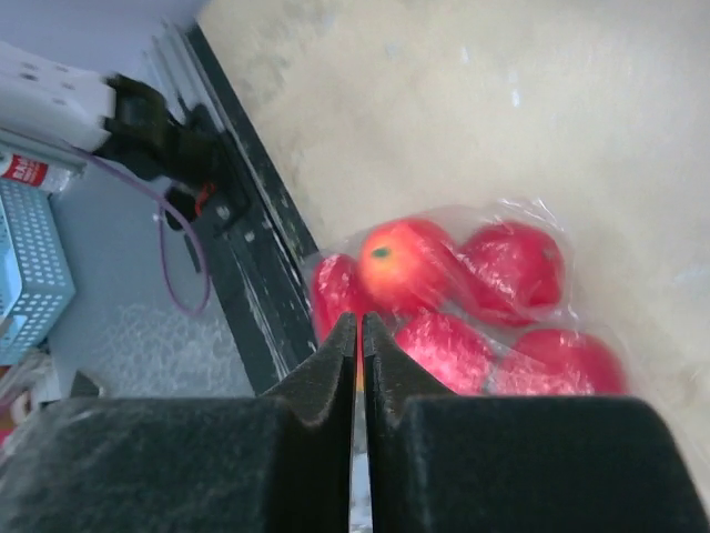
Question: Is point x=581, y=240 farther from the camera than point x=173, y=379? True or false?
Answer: false

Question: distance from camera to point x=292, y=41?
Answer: 529 millimeters

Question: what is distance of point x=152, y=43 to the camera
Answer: 696 millimeters

